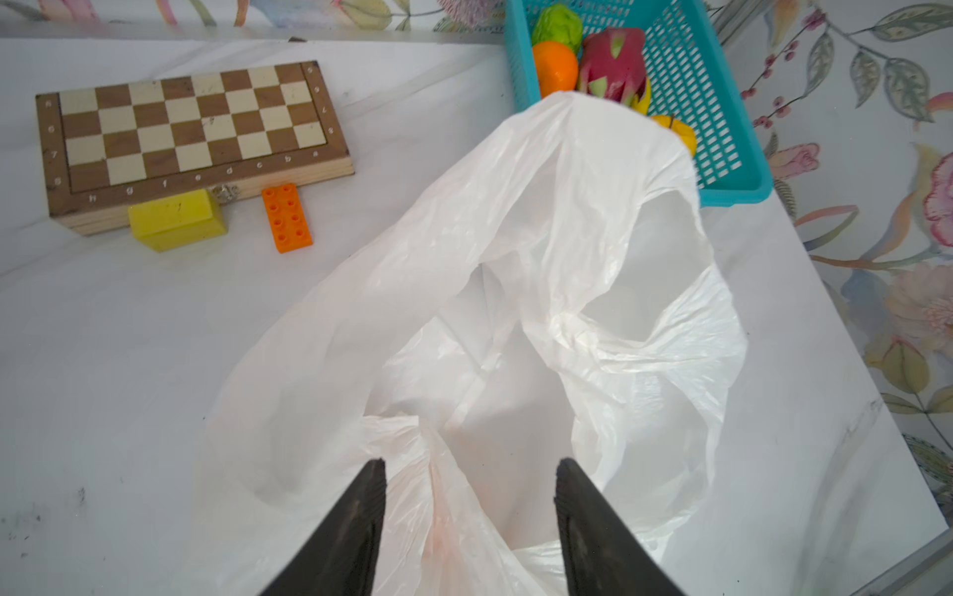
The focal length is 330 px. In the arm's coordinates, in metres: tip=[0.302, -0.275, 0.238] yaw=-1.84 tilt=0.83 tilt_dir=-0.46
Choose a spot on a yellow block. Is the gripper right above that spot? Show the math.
Yellow block: pixel (175, 221)
Going straight down, the gripper lands at: (417, 439)
Gap right in the image ≈ -0.217 m
Gap up in the image ≈ 0.167 m
Image right, in the arm's axes = (cos(yaw), sin(yaw)) = (cos(-1.84), sin(-1.84)) = (-0.266, -0.964)
Image up, in the arm's axes = (-sin(yaw), cos(yaw)) = (0.964, -0.266)
Move = gap right · image right + gap up · image up = -0.217 · (-0.266, -0.964) + 0.167 · (0.964, -0.266) = (0.219, 0.165) m
Target = tip + move = (0.302, -0.275) + (0.219, 0.165) = (0.521, -0.110) m
Distance to move = √(0.219² + 0.165²) = 0.274 m
Lined up (within 0.02 m)? 0.274 ≥ 0.02, so no
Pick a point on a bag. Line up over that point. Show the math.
Bag: pixel (541, 232)
Going straight down, the gripper lands at: (417, 439)
Gap right in the image ≈ 0.049 m
Gap up in the image ≈ 0.103 m
Image right, in the arm's axes = (cos(yaw), sin(yaw)) = (cos(-1.84), sin(-1.84)) = (-0.266, -0.964)
Image up, in the arm's axes = (-sin(yaw), cos(yaw)) = (0.964, -0.266)
Move = gap right · image right + gap up · image up = 0.049 · (-0.266, -0.964) + 0.103 · (0.964, -0.266) = (0.086, -0.075) m
Target = tip + move = (0.302, -0.275) + (0.086, -0.075) = (0.388, -0.350) m
Distance to move = √(0.086² + (-0.075)²) = 0.114 m
Lined up to begin with (within 0.02 m)? 0.114 ≥ 0.02, so no
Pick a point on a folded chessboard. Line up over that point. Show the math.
Folded chessboard: pixel (190, 139)
Going straight down, the gripper lands at: (417, 439)
Gap right in the image ≈ -0.224 m
Gap up in the image ≈ 0.246 m
Image right, in the arm's axes = (cos(yaw), sin(yaw)) = (cos(-1.84), sin(-1.84)) = (-0.266, -0.964)
Image up, in the arm's axes = (-sin(yaw), cos(yaw)) = (0.964, -0.266)
Move = gap right · image right + gap up · image up = -0.224 · (-0.266, -0.964) + 0.246 · (0.964, -0.266) = (0.297, 0.150) m
Target = tip + move = (0.302, -0.275) + (0.297, 0.150) = (0.599, -0.125) m
Distance to move = √(0.297² + 0.150²) = 0.333 m
Lined up to begin with (within 0.02 m)? 0.333 ≥ 0.02, so no
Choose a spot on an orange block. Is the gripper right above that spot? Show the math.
Orange block: pixel (287, 219)
Going straight down, the gripper lands at: (417, 439)
Gap right in the image ≈ -0.136 m
Gap up in the image ≈ 0.190 m
Image right, in the arm's axes = (cos(yaw), sin(yaw)) = (cos(-1.84), sin(-1.84)) = (-0.266, -0.964)
Image up, in the arm's axes = (-sin(yaw), cos(yaw)) = (0.964, -0.266)
Move = gap right · image right + gap up · image up = -0.136 · (-0.266, -0.964) + 0.190 · (0.964, -0.266) = (0.219, 0.081) m
Target = tip + move = (0.302, -0.275) + (0.219, 0.081) = (0.521, -0.194) m
Distance to move = √(0.219² + 0.081²) = 0.233 m
Lined up (within 0.02 m)? 0.233 ≥ 0.02, so no
